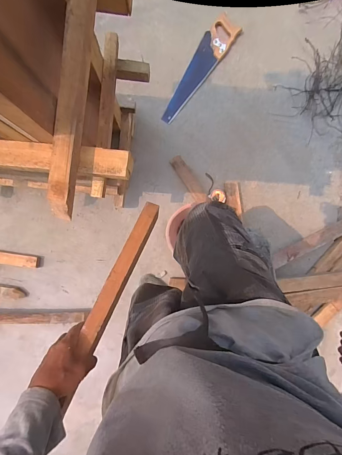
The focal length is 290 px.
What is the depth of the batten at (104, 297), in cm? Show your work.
Endpoints: (158, 206), (62, 407)
Real size ≈ 47.0 cm
Apparent size = √((158 − 62)² + (407 − 206)²) = 223 px
Depth = focal length × real size / apparent size = 290 × 47.0 / 223 = 61.1 cm
